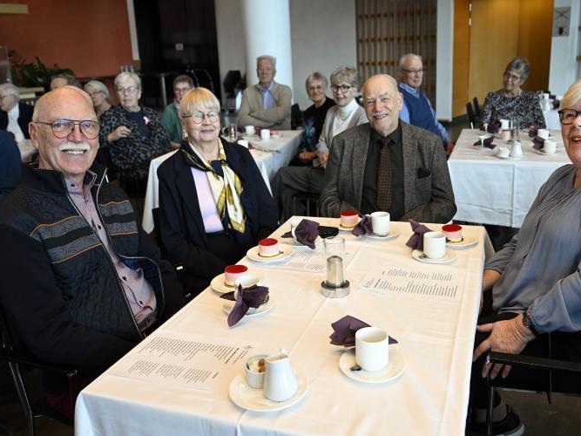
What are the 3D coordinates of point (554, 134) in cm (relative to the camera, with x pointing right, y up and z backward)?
(220, 69, -453)

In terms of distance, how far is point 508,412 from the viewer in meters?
2.22

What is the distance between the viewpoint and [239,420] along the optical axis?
1.17m

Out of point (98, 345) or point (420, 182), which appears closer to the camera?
point (98, 345)

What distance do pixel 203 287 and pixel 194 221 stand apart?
0.33 m

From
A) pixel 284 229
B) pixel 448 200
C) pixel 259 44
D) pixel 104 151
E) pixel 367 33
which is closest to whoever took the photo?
pixel 284 229

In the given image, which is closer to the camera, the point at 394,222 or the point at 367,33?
the point at 394,222

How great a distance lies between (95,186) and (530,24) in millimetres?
13589

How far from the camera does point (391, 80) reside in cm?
300

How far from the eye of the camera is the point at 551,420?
2.30m

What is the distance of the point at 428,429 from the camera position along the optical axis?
111cm

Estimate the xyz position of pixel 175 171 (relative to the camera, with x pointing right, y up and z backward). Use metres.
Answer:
(-0.55, 0.22, -2.69)

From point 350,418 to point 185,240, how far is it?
5.62 feet

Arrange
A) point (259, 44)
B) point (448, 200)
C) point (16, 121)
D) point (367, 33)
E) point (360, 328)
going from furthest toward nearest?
point (367, 33) → point (259, 44) → point (16, 121) → point (448, 200) → point (360, 328)

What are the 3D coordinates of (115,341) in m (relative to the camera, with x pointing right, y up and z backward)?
(-0.57, -0.40, -1.82)

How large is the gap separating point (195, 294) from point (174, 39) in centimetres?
1228

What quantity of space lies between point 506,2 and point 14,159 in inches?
483

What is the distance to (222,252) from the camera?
109 inches

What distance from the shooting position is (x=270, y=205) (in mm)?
2961

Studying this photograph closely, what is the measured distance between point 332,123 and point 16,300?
340cm

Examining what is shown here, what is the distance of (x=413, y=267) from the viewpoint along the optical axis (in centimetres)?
198

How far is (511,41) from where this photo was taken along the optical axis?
13232 mm

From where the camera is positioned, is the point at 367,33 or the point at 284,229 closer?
the point at 284,229
